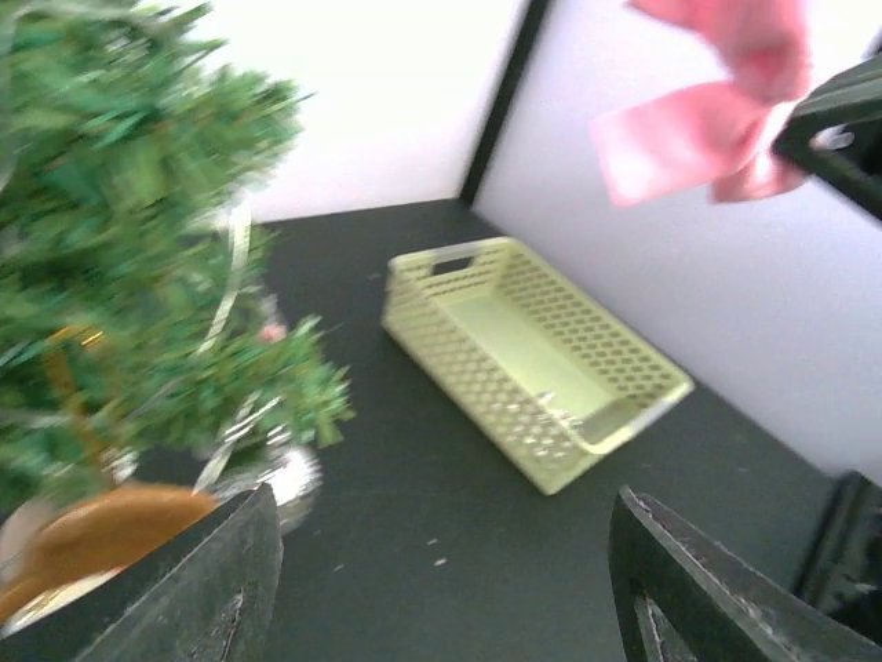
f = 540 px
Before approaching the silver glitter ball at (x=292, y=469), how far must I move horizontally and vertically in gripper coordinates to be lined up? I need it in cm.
left 6.9 centimetres; down 8.6 centimetres
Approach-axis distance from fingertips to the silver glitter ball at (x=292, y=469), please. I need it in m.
around 0.117 metres
